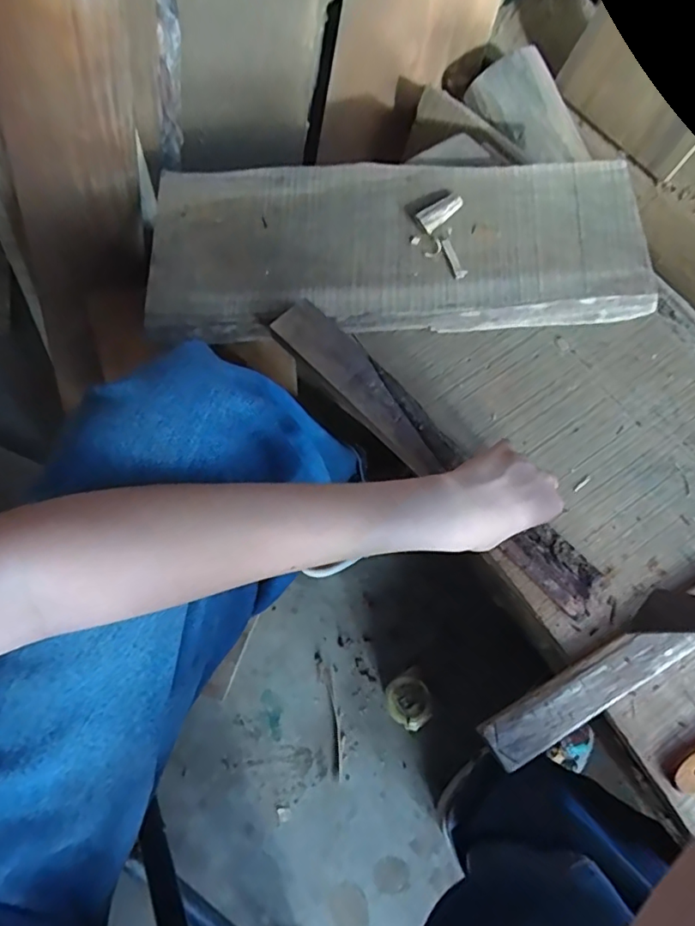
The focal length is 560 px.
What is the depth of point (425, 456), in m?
0.468
